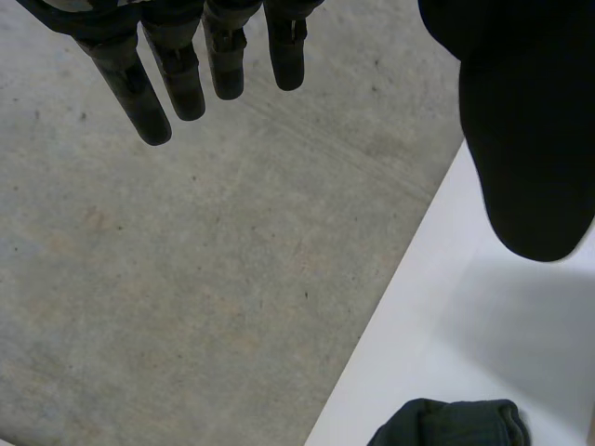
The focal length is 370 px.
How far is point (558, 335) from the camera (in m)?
0.220
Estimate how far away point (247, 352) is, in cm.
52.1
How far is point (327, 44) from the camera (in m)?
0.519
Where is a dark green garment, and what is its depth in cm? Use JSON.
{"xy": [450, 422], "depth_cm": 22.7}
